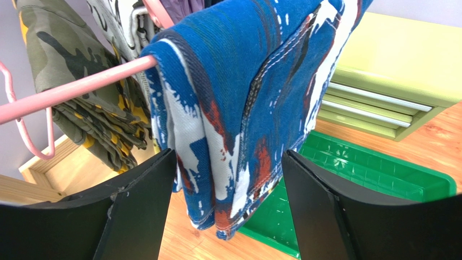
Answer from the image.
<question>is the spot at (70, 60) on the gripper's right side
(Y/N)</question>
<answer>N</answer>
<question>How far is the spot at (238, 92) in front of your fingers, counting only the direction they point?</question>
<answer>0.5 centimetres</answer>
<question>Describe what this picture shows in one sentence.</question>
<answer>Two dark gripper fingers reach toward a blue, white and dark red patterned cloth hanging on a pink rack, with camouflage-patterned fabric to the left and a green bin below.</answer>
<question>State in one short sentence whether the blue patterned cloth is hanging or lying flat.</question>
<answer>The blue patterned cloth is hanging.</answer>
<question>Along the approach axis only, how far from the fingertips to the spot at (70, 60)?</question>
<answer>16.3 centimetres</answer>
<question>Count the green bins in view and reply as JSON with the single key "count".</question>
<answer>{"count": 1}</answer>
